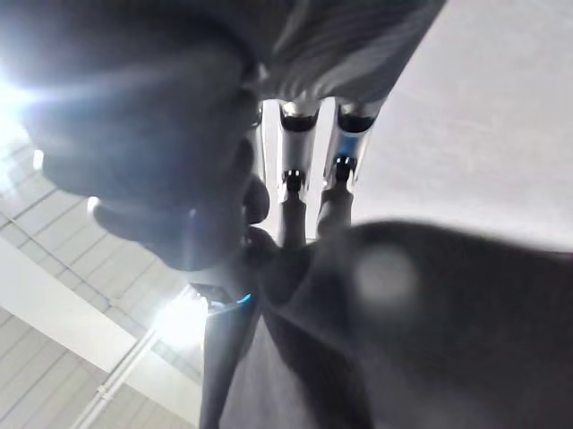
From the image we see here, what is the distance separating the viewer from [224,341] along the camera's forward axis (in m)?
0.081

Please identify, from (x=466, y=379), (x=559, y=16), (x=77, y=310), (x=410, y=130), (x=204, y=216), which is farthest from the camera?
(x=77, y=310)

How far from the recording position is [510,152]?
0.506 metres

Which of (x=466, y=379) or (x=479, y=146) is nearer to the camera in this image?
(x=466, y=379)

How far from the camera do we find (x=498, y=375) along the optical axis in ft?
0.149

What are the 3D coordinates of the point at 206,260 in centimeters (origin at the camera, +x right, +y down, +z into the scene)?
(-2.1, 1.0, 7.7)

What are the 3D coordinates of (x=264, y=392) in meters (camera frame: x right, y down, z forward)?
(-0.003, 0.038, 0.061)

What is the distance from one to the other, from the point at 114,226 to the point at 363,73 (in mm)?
75

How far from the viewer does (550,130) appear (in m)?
0.451

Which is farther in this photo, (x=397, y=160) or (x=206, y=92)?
(x=397, y=160)

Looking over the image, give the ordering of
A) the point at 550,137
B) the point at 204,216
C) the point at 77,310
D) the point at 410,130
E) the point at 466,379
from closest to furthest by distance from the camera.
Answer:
the point at 466,379 < the point at 204,216 < the point at 550,137 < the point at 410,130 < the point at 77,310

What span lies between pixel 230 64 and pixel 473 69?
0.585 m

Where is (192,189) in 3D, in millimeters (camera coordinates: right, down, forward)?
(-19, -8, 60)

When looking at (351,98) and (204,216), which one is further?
(351,98)

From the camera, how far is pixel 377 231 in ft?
0.229

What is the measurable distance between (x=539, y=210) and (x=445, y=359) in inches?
28.00

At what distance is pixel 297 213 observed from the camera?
12.2 centimetres

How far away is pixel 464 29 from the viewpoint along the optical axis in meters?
0.430

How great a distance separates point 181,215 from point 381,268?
0.049m

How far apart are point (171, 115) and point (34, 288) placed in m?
1.602

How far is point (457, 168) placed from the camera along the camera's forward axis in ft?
1.945

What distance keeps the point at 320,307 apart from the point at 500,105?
0.598 m

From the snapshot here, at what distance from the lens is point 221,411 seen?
73 mm
